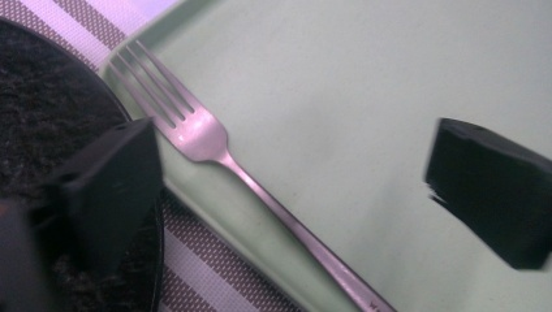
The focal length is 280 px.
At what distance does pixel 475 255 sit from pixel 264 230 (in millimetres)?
114

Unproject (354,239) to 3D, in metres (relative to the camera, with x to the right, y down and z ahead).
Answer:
(0.040, 0.042, 0.140)

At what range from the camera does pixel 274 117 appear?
0.151 metres

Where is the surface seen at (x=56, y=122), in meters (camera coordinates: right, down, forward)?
(-0.092, -0.014, 0.117)

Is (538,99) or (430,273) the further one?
(538,99)

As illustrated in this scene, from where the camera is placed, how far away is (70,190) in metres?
0.056

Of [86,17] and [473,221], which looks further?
[86,17]

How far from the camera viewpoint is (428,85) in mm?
174

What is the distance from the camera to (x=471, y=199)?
7.8 cm

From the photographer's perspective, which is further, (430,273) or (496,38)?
(496,38)

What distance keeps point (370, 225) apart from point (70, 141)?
0.468 ft

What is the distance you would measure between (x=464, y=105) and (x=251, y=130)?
5.27 inches

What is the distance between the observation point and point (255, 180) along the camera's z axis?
0.140 metres

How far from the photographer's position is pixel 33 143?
0.116 m

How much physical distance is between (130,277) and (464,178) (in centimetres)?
11.7

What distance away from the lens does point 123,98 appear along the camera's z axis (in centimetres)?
14.0

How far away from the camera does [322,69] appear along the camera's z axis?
16.5 centimetres

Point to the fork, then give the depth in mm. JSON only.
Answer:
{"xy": [215, 146], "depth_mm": 140}
